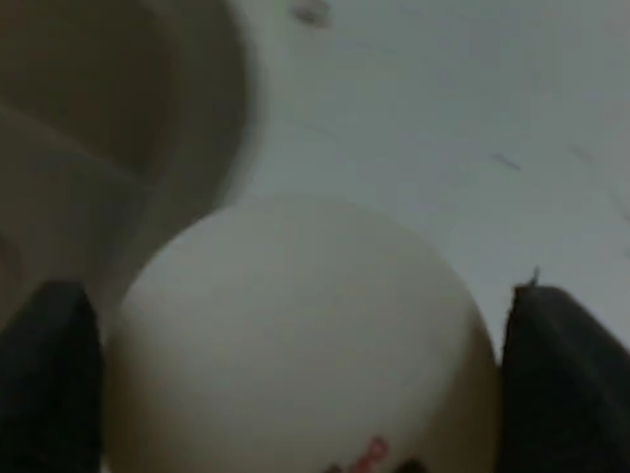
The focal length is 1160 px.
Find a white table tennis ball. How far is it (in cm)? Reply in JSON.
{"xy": [300, 379], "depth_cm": 10.0}
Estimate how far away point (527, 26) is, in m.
0.301
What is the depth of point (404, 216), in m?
0.290
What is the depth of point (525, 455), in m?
0.109
